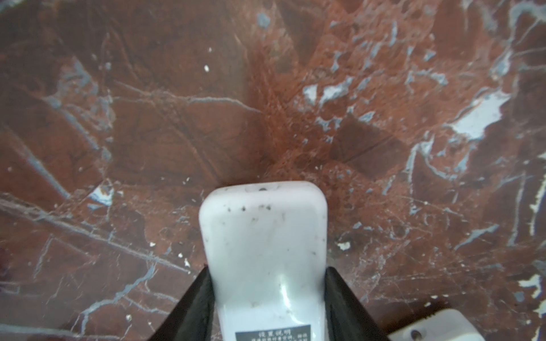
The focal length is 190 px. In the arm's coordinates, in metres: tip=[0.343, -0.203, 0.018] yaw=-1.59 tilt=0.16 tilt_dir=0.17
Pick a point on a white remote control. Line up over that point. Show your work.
White remote control: pixel (263, 236)
Spot straight below the gripper: (270, 280)
Offset right in the image ~ -0.003 m
Offset up in the image ~ 0.030 m
Image right, in the arm's axes = (cos(yaw), sin(yaw)) = (cos(-1.59), sin(-1.59)) = (-0.019, -1.000)
Image up, in the arm's axes = (-sin(yaw), cos(yaw)) = (1.000, -0.019)
Move = offset right * image right + offset up * image up = -0.003 * (-0.019, -1.000) + 0.030 * (1.000, -0.019) = (0.030, 0.002) m
Target = tip + move = (0.343, -0.203) + (0.030, 0.002) = (0.373, -0.201) m
Distance to move = sqrt(0.030**2 + 0.002**2) = 0.030 m
Lined up before moving (within 0.02 m)? 0.030 >= 0.02, so no
